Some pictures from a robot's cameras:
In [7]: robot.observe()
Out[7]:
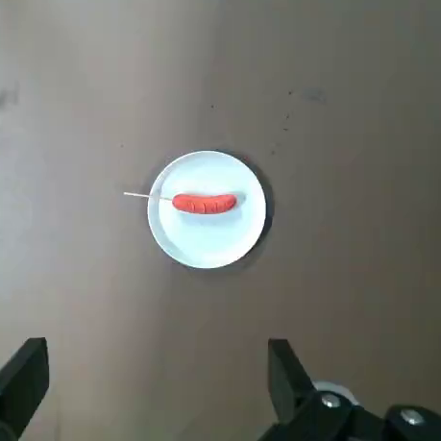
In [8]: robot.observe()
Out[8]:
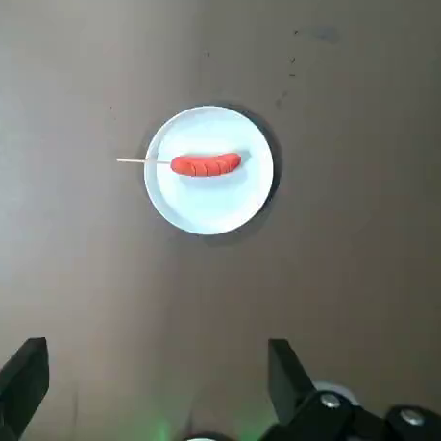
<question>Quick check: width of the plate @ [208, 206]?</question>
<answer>18.6 centimetres</answer>
